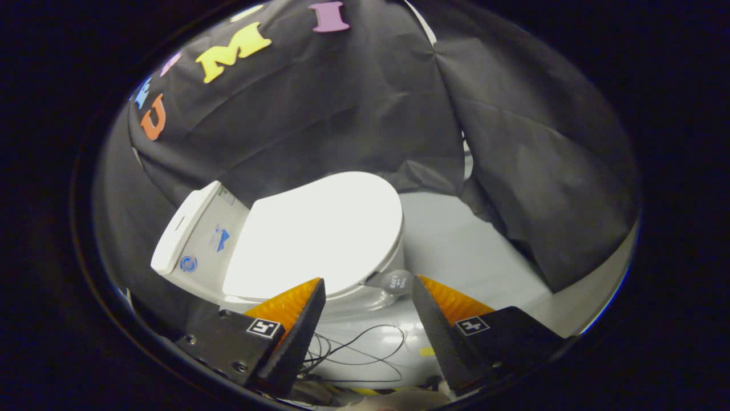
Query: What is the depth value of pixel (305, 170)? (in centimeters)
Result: About 99.4 cm
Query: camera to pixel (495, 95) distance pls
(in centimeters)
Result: About 37.3 cm
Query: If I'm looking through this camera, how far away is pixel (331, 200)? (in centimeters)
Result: About 43.2 cm
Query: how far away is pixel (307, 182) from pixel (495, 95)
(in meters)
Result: About 1.075 m
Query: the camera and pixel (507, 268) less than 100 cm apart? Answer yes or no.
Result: Yes
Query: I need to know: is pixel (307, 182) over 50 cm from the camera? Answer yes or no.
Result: Yes
